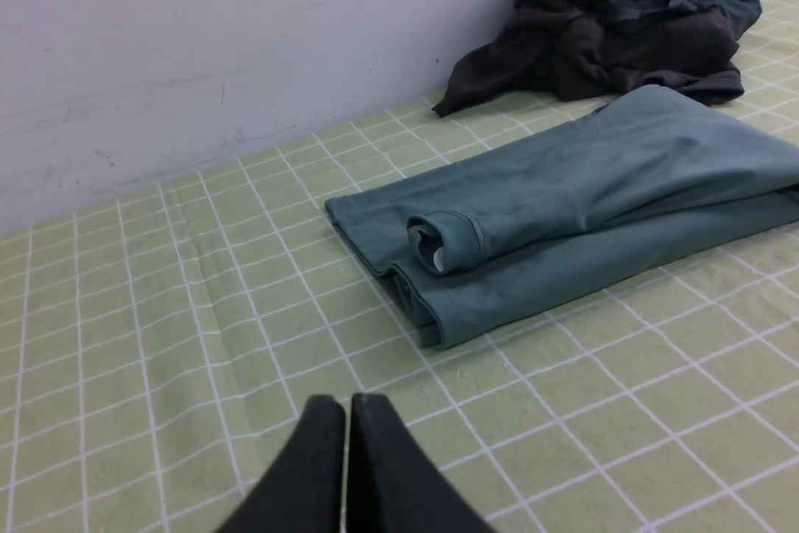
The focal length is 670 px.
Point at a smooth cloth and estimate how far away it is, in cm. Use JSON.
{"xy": [653, 180], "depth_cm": 49.5}
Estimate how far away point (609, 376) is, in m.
0.425
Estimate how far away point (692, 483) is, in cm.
35.7
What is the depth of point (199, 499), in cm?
40.7
